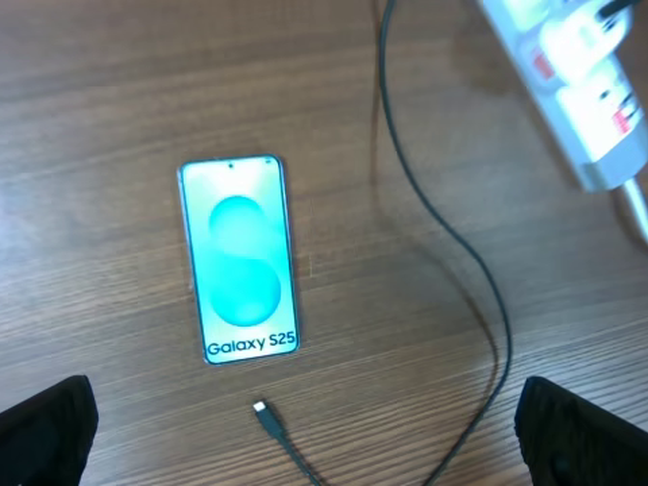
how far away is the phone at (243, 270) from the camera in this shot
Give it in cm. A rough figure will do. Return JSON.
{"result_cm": 31}
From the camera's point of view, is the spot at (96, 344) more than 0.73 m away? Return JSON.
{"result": false}
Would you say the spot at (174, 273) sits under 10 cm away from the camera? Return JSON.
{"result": false}
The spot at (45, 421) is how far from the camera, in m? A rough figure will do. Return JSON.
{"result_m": 0.08}
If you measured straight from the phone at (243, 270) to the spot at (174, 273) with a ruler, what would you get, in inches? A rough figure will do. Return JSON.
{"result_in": 2}
